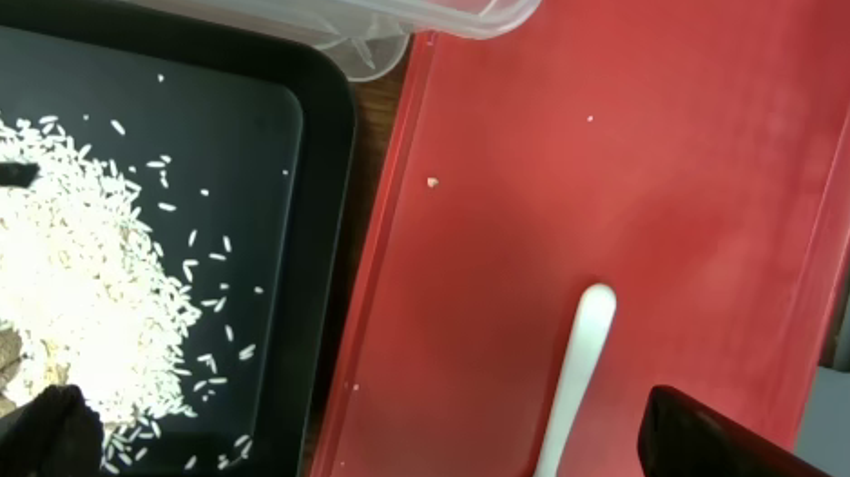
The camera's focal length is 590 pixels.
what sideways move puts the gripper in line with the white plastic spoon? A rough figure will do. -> 0.11 m to the right
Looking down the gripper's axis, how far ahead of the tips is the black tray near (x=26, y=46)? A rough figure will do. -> 0.14 m
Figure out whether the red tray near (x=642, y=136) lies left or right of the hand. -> right
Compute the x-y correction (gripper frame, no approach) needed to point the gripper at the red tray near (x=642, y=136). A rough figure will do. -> 0.14 m to the right, 0.03 m down
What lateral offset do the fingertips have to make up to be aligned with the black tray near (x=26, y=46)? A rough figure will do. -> 0.12 m to the left
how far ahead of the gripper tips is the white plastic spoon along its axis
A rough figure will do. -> 0.17 m
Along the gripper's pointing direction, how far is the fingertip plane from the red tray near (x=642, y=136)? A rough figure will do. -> 0.21 m
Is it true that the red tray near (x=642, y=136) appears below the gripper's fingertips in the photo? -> no
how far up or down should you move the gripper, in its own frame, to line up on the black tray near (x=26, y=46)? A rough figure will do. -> 0.03 m up
